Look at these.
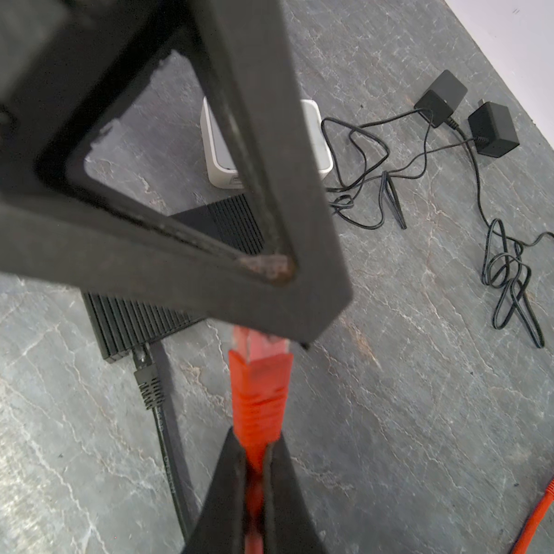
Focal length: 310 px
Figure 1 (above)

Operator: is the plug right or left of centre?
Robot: Right
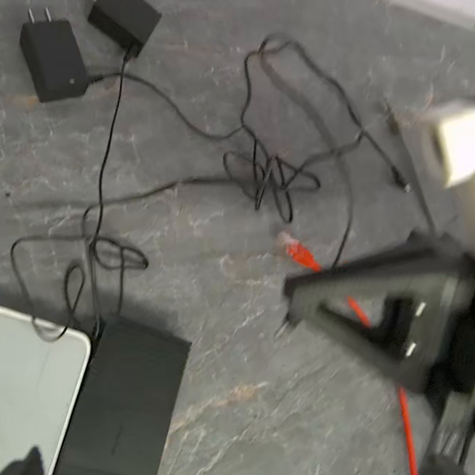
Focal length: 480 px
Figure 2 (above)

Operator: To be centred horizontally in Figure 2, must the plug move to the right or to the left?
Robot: Right
